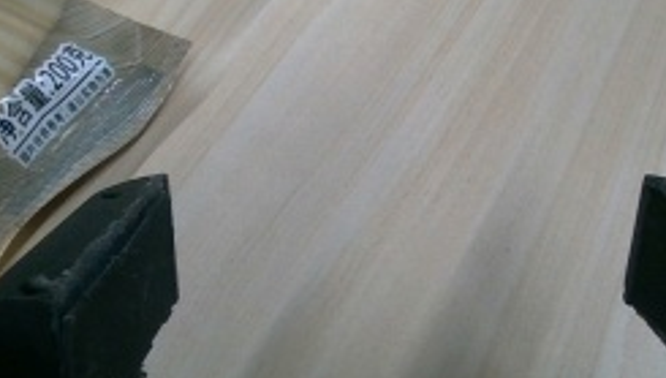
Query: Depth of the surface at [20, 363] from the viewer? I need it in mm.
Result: Depth: 64 millimetres.
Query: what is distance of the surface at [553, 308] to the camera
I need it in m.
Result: The depth is 0.135 metres.
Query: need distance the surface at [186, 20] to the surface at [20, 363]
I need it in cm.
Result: It's about 12.8 centimetres.
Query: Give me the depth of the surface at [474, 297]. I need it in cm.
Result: That's 13.7 centimetres.
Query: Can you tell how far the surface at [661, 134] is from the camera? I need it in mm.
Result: Roughly 155 millimetres.
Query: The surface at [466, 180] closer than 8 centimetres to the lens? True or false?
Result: False.
